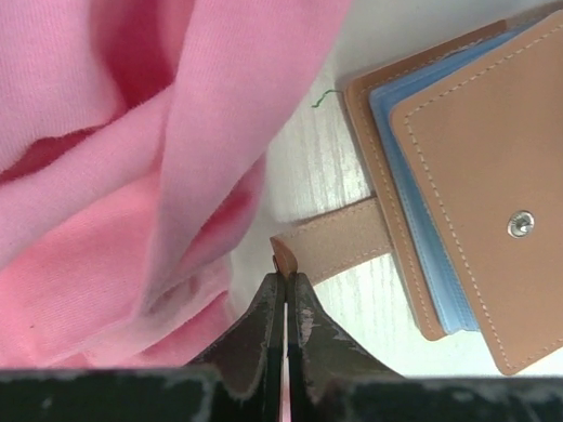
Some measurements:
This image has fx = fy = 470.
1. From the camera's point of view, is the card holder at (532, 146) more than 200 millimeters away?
nope
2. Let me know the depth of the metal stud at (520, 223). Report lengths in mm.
about 138 millimeters
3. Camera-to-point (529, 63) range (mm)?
about 127 millimeters
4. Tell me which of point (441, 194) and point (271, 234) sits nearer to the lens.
point (441, 194)
